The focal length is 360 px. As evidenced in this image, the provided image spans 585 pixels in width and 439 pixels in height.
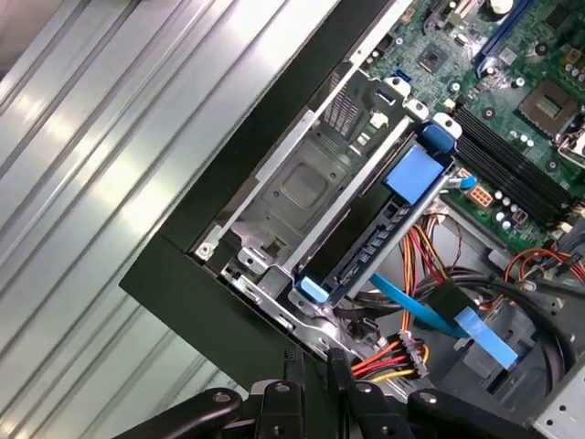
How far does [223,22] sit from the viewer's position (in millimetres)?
358

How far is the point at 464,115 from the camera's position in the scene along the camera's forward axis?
326 millimetres

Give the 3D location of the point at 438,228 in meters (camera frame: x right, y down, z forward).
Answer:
(0.140, 0.004, 0.346)

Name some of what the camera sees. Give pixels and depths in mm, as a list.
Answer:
- disk (366, 241): 203 mm

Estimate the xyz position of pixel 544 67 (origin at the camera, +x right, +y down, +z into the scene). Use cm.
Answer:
(23.2, -14.5, 33.0)

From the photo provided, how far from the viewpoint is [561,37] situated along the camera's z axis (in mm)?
328

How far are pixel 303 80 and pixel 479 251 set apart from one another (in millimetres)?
259

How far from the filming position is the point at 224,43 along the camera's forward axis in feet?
1.174

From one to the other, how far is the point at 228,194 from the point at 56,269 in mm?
288

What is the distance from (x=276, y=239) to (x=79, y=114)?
0.237 meters

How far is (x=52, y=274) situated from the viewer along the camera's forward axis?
1.211ft

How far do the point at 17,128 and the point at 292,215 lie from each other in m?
0.293

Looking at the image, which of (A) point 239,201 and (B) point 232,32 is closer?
(A) point 239,201

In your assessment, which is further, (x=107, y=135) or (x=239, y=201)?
(x=107, y=135)

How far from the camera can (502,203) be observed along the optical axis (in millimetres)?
326

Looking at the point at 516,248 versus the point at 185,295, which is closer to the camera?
the point at 185,295

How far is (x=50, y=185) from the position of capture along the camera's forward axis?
1.198ft

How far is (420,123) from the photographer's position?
19.6cm
